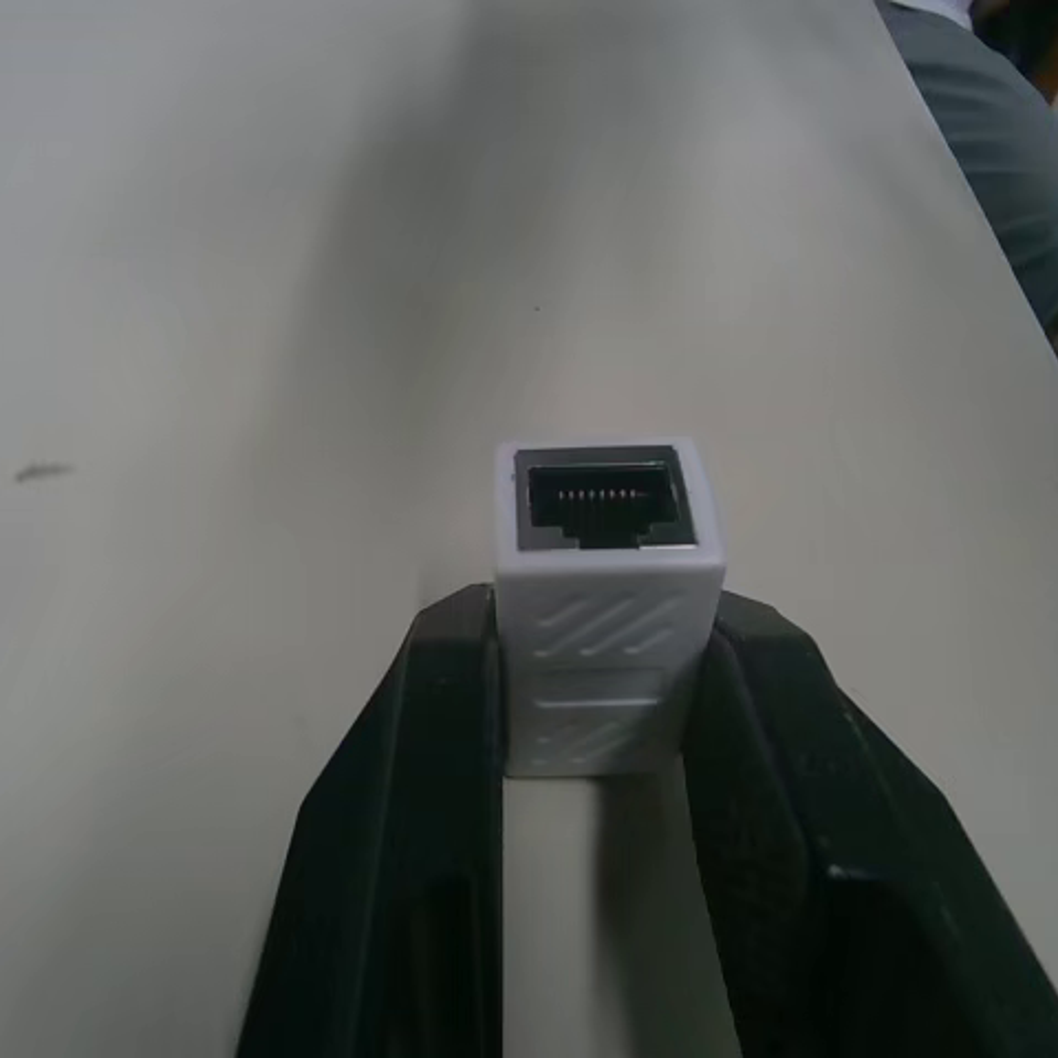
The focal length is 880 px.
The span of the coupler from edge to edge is 2.0 cm.
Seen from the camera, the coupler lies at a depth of 7.7 cm.
